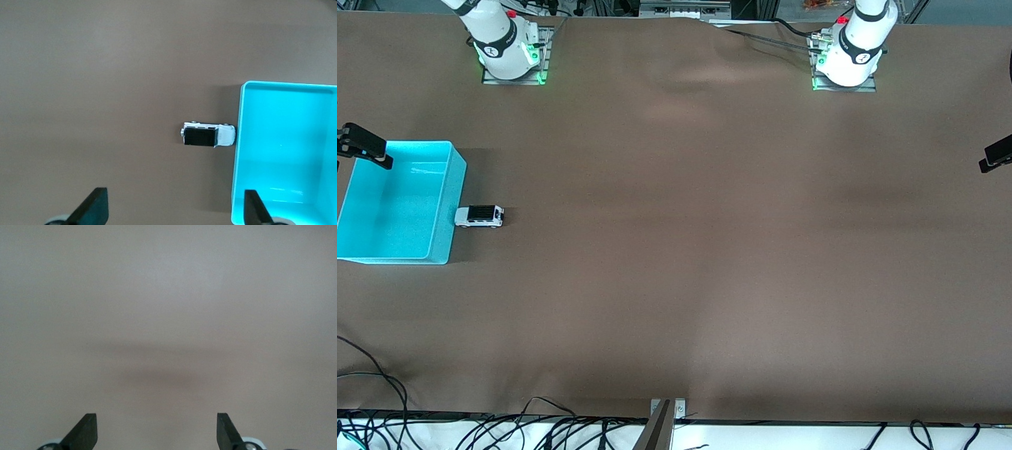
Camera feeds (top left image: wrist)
Need depth of the jeep at (206, 134) from the camera. (Unit: mm)
Answer: 539 mm
Tell me which way, left or right, the TCP should go for the jeep at (206, 134).
Answer: Right
Gripper-to-bin at (300, 86) alignment offset, please. (Unit: mm)
Answer: Right 244 mm, up 68 mm
What distance is the bin at (300, 86) from the camera at (mm)?
Answer: 498 mm
